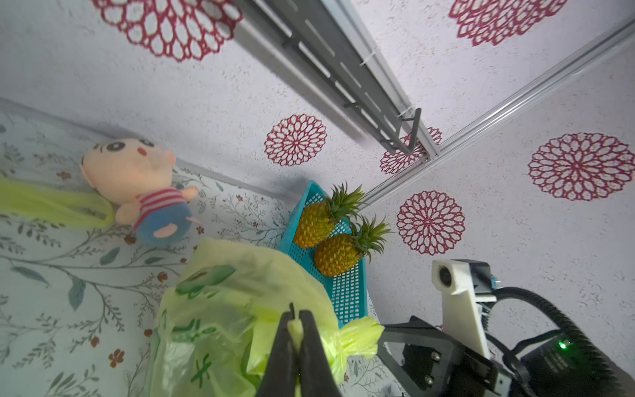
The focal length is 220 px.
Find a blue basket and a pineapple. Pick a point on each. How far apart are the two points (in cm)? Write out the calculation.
Blue basket: at (345, 287), depth ≈ 61.1 cm
Pineapple: at (342, 250), depth ≈ 59.4 cm
Offset across the image ≈ 10.0 cm
Depth offset = 61.1 - 59.4 = 1.7 cm
Distance = √(offset across the image² + depth offset²) = √(10.0² + 1.7²) = 10.1 cm
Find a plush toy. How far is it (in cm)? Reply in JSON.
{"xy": [126, 167], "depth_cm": 29.7}
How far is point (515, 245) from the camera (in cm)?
60.5
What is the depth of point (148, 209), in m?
0.309
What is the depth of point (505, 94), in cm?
65.1
